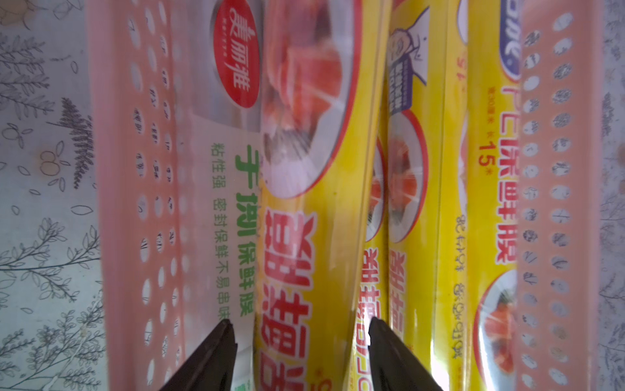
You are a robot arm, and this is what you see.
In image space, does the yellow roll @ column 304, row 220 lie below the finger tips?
No.
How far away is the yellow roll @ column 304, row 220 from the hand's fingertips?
It's 5.4 cm.
